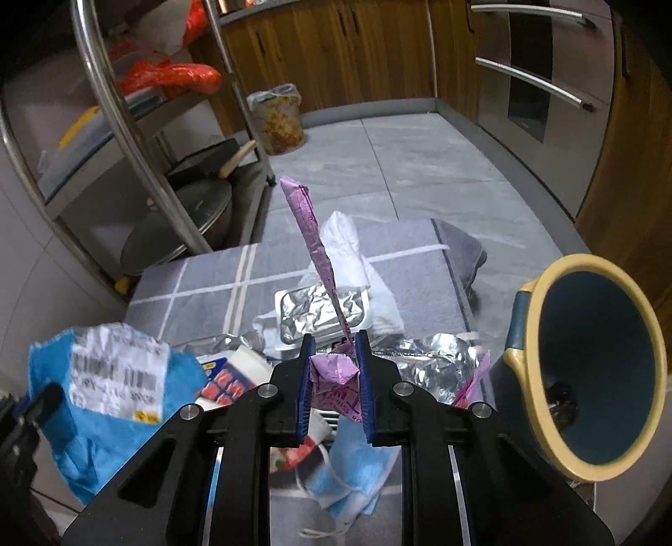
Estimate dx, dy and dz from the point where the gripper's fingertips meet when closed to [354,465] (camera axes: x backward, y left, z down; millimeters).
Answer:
(-17, -11, 95)

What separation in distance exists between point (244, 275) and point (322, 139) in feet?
3.424

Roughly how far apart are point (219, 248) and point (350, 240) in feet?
1.339

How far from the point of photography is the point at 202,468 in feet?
0.171

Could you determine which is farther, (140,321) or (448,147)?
(448,147)

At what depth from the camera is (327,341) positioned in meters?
0.231

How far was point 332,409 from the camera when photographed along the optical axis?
12.6cm

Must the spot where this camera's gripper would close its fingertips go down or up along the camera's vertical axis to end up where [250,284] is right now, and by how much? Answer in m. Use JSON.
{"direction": "up", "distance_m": 0.028}

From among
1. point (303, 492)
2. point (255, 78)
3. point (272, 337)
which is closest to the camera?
point (303, 492)

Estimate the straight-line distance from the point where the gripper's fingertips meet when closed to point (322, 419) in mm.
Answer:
84

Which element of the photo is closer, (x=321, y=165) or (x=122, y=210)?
(x=122, y=210)

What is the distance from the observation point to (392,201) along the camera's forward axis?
747 millimetres

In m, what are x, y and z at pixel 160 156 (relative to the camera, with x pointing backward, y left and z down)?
(-0.736, 0.672, -0.460)

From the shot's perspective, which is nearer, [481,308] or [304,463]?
[304,463]

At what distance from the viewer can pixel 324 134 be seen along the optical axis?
1.179 m

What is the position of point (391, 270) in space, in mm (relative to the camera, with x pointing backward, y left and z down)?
(-294, -63, -8)

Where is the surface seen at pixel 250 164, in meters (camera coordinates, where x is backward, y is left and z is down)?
(-0.848, 0.318, -0.414)

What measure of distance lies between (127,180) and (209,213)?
18.49 inches

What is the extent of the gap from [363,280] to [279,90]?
114.4 cm

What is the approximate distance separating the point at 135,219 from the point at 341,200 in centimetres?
68.4

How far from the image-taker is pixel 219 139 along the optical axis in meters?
1.205

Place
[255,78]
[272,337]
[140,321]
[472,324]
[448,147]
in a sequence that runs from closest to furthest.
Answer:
[472,324]
[272,337]
[140,321]
[448,147]
[255,78]

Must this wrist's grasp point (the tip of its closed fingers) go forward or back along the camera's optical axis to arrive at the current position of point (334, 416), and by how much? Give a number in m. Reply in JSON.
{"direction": "forward", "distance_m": 0.064}

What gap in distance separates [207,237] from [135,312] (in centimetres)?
20.4

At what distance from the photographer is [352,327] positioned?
0.223 meters

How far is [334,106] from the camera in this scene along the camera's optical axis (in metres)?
1.180

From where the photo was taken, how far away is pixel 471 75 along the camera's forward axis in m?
0.683
